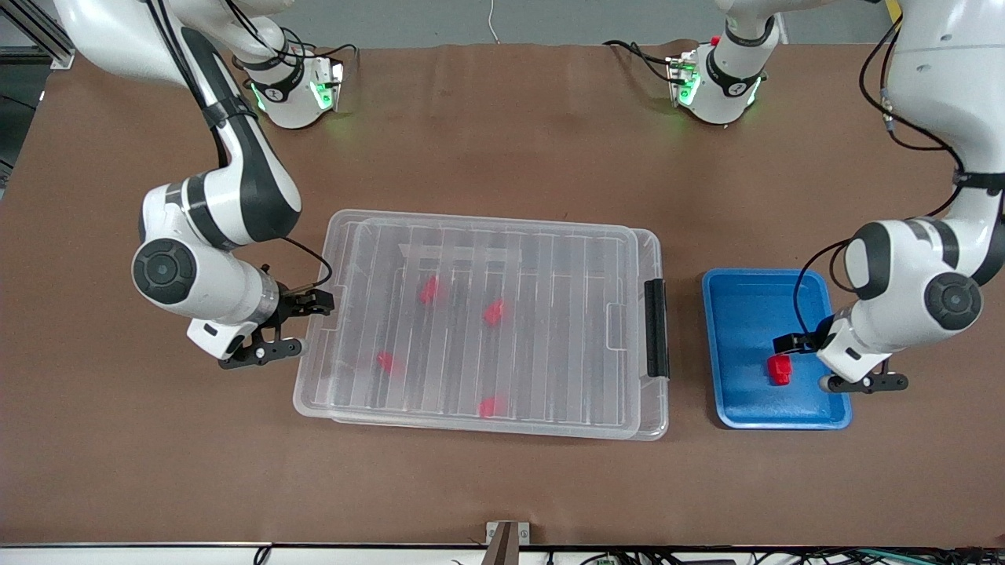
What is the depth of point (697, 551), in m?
0.96
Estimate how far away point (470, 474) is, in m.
1.01
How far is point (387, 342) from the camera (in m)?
0.90
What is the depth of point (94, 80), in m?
1.36
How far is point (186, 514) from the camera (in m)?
0.99
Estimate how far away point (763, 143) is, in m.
1.26
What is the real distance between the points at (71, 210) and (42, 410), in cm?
47.0
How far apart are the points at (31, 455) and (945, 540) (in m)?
1.75
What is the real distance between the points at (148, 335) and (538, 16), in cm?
218.6
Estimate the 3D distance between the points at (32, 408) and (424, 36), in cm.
209.1
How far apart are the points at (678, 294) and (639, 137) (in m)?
0.42
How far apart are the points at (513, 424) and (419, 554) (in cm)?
34.2
